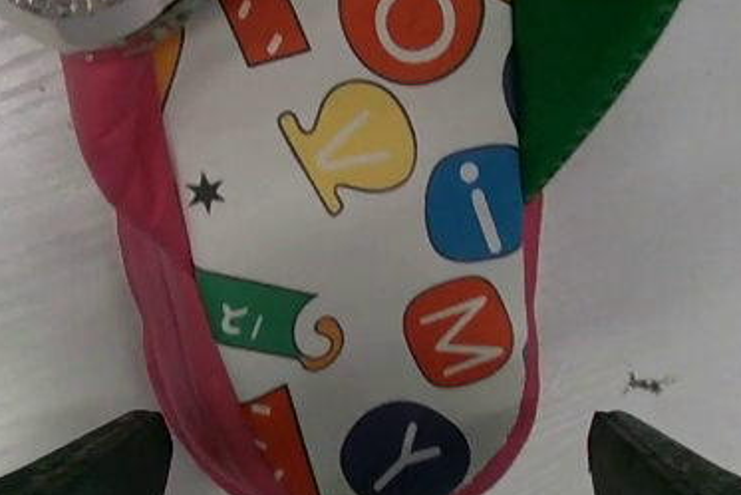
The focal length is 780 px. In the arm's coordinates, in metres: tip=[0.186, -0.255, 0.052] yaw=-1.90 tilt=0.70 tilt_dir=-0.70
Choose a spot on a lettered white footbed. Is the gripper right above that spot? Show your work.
Lettered white footbed: at (402, 253)
Where the gripper would land: (369, 416)
Offset right in the image ≈ 0.007 m
Offset up in the image ≈ 0.033 m
Image right, in the arm's axes = (cos(yaw), sin(yaw)) = (cos(-1.90), sin(-1.90)) = (-0.323, -0.946)
Image up, in the arm's axes = (-sin(yaw), cos(yaw)) = (0.946, -0.323)
Move = offset right × image right + offset up × image up = 0.007 × (-0.323, -0.946) + 0.033 × (0.946, -0.323) = (0.029, -0.017) m
Target = tip + move = (0.186, -0.255) + (0.029, -0.017) = (0.215, -0.272) m
Distance to move = √(0.029² + (-0.017)²) = 0.034 m
Lined up (within 0.02 m)? 0.034 ≥ 0.02, so no
